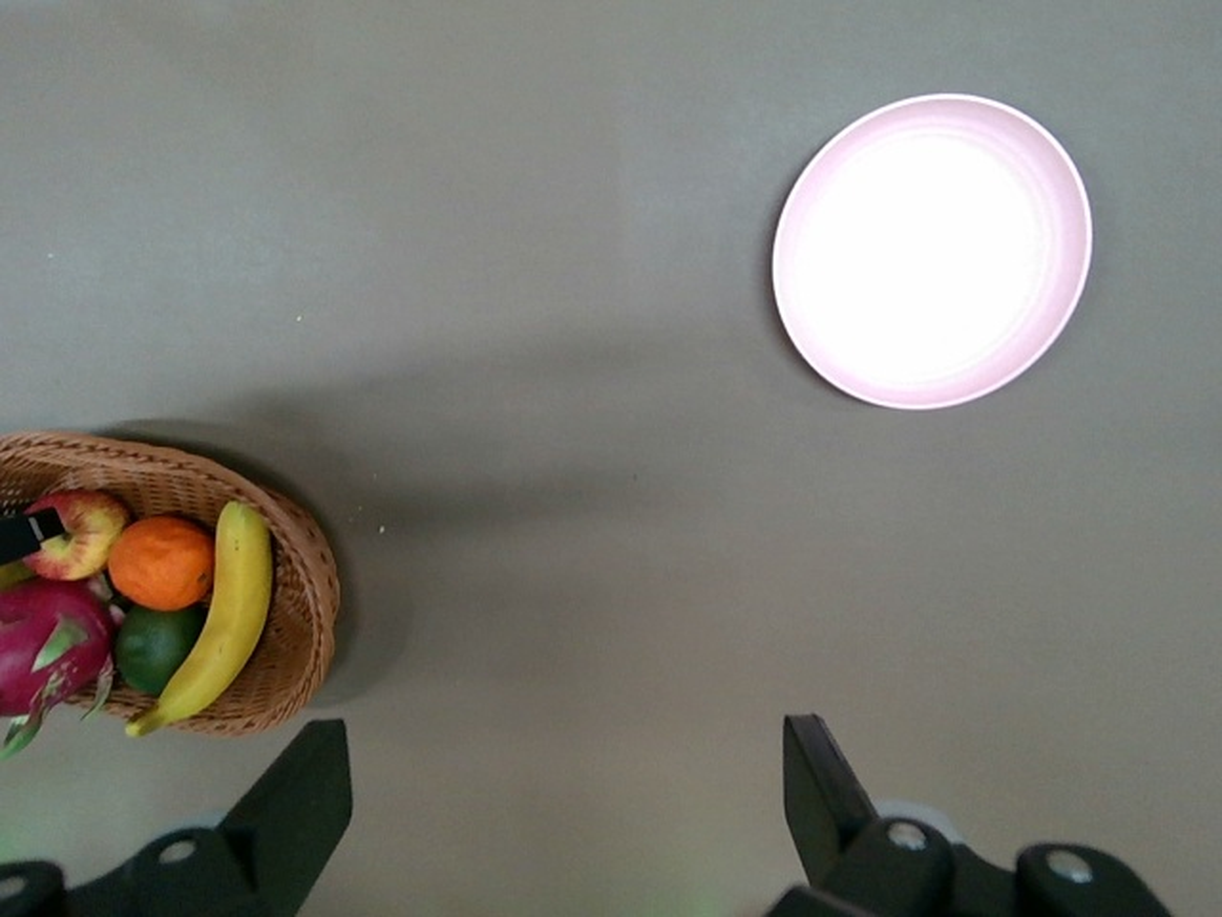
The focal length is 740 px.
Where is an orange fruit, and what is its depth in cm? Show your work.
Pixel: (163, 554)
Opposite edges: (160, 516), (160, 610)
Size in the image = 610 − 516 = 94 px
Actual size ≈ 7.3 cm
Distance from the camera = focal length × actual size ÷ size in the image = 740 × 7.3 ÷ 94 = 57.5 cm
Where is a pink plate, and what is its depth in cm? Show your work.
Pixel: (930, 256)
Opposite edges: (774, 252), (1089, 252)
Size in the image = 1089 − 774 = 315 px
Actual size ≈ 19.7 cm
Distance from the camera = focal length × actual size ÷ size in the image = 740 × 19.7 ÷ 315 = 46.3 cm
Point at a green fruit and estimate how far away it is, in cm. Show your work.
Pixel: (155, 640)
Opposite edges: (131, 686), (168, 612)
Size in the image = √((168 − 131)² + (686 − 612)²) = 83 px
Actual size ≈ 6.8 cm
Distance from the camera = focal length × actual size ÷ size in the image = 740 × 6.8 ÷ 83 = 60.6 cm
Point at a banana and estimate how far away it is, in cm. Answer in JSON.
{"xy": [239, 606], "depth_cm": 58.4}
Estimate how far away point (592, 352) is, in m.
0.546
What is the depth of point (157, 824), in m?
0.731
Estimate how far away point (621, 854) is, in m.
0.661
